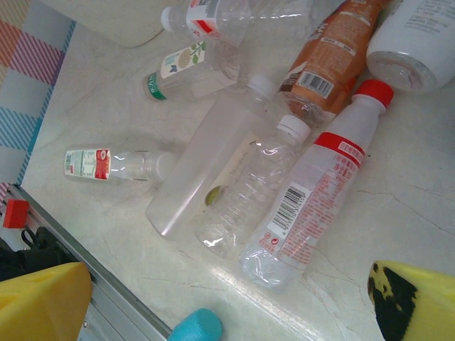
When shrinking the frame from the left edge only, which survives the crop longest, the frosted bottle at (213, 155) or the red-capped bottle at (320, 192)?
the red-capped bottle
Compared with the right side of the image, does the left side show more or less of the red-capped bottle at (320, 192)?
less
